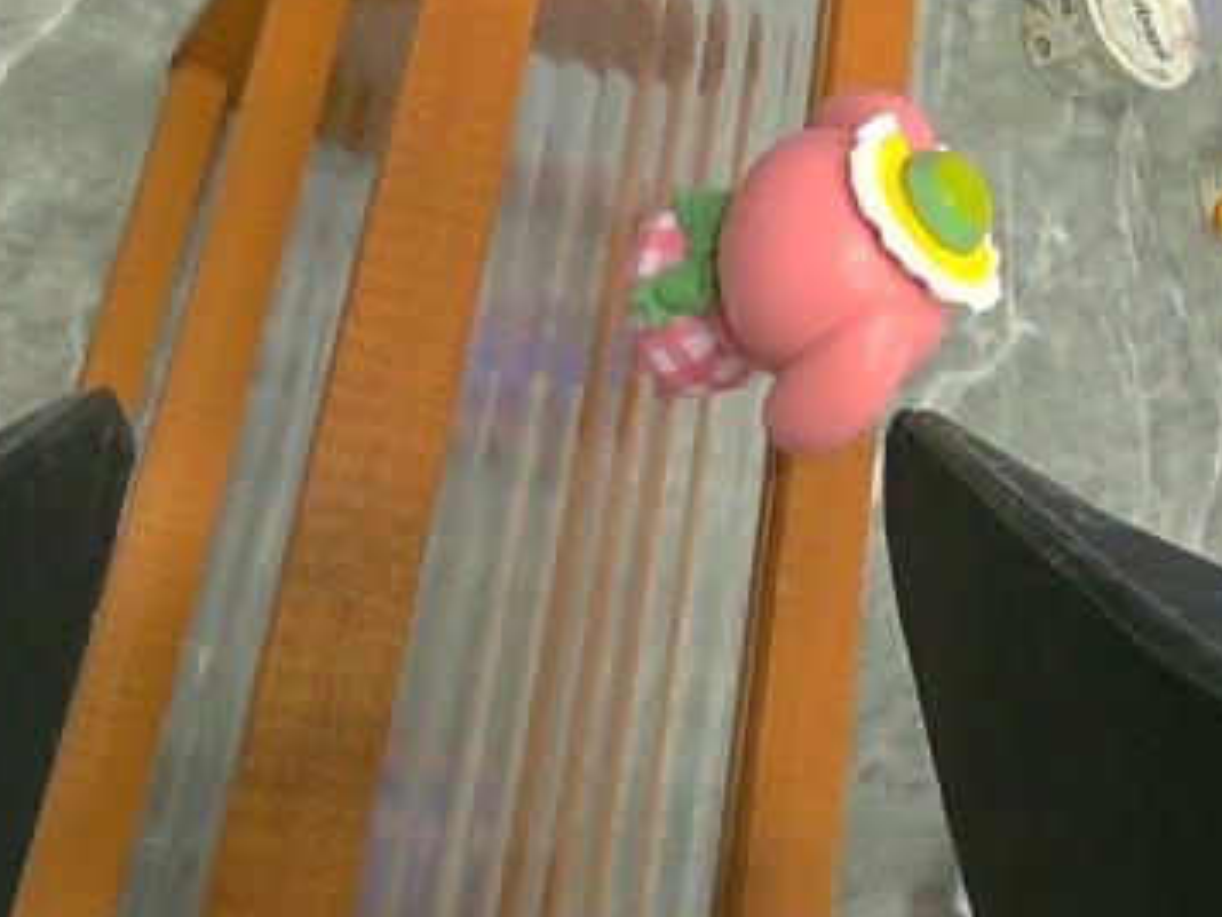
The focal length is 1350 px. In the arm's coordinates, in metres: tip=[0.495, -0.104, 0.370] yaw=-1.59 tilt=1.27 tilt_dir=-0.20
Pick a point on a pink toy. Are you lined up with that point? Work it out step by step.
Pink toy: at (818, 276)
Spot straight below the gripper: (312, 502)
Error right in the picture: about 0.058 m
Error up in the picture: about 0.032 m
Picture right, in the arm's axes = (cos(yaw), sin(yaw)) = (cos(-1.59), sin(-1.59)) = (-0.019, -1.000)
Picture up, in the arm's axes = (-sin(yaw), cos(yaw)) = (1.000, -0.019)
Move = error right * picture right + error up * picture up = 0.058 * (-0.019, -1.000) + 0.032 * (1.000, -0.019) = (0.031, -0.059) m
Goal = tip + move = (0.495, -0.104) + (0.031, -0.059) = (0.526, -0.163) m
Distance to move = sqrt(0.031^2 + (-0.059)^2) = 0.067 m
Lined up (within 0.02 m)? 0.067 >= 0.02, so no
